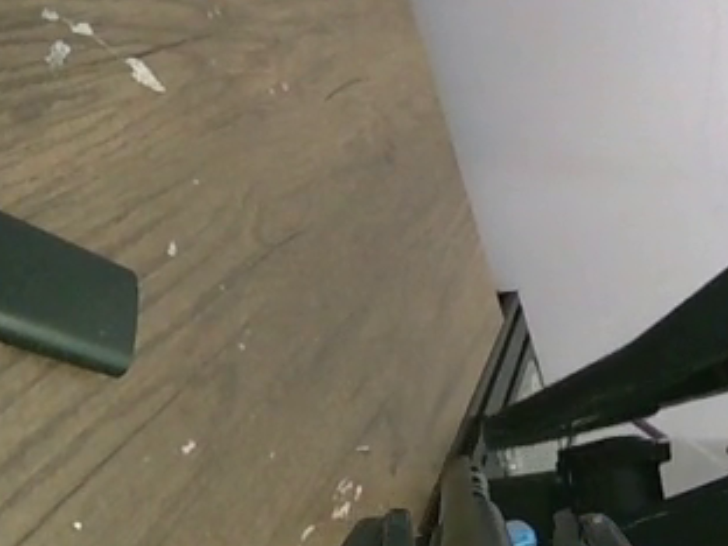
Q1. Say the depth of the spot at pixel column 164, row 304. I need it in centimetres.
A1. 36.2 centimeters from the camera.

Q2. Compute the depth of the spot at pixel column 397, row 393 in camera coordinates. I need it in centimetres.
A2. Approximately 55.5 centimeters.

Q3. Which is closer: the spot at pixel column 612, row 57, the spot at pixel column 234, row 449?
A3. The spot at pixel column 234, row 449 is closest.

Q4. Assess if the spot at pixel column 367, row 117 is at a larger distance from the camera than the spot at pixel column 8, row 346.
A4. Yes

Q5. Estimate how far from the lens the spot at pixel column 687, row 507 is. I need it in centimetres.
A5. Roughly 15.7 centimeters from the viewpoint.

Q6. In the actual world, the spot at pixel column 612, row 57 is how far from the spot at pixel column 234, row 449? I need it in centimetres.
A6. It's about 52.3 centimeters.

